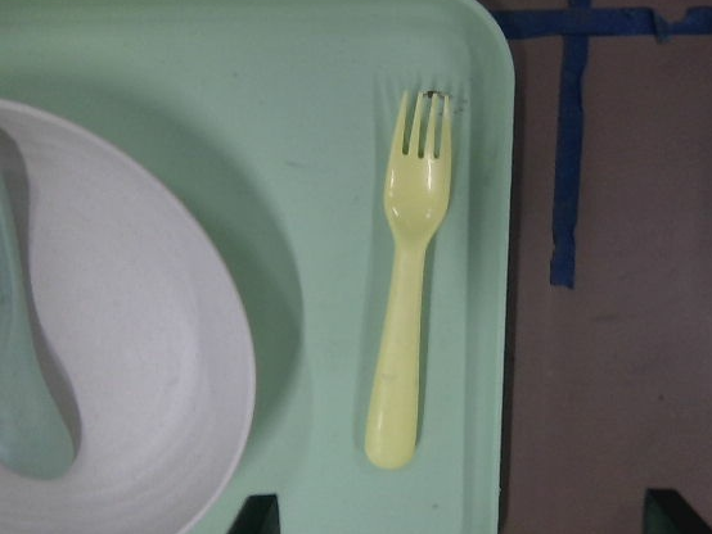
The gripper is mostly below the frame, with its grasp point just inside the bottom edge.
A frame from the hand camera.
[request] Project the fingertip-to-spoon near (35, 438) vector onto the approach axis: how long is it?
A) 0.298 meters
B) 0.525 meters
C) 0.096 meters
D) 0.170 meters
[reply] C) 0.096 meters
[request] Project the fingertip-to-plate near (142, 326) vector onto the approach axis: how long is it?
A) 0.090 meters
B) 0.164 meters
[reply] A) 0.090 meters
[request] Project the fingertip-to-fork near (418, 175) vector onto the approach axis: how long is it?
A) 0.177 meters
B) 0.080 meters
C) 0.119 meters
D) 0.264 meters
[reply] B) 0.080 meters
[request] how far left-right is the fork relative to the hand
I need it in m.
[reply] 0.011 meters to the left
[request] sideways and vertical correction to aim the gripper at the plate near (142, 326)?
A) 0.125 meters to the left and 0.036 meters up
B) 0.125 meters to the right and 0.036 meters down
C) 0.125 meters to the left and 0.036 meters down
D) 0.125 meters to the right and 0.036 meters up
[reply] A) 0.125 meters to the left and 0.036 meters up
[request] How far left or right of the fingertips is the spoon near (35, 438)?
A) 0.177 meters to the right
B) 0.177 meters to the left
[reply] B) 0.177 meters to the left
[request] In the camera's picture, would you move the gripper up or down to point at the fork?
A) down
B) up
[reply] B) up
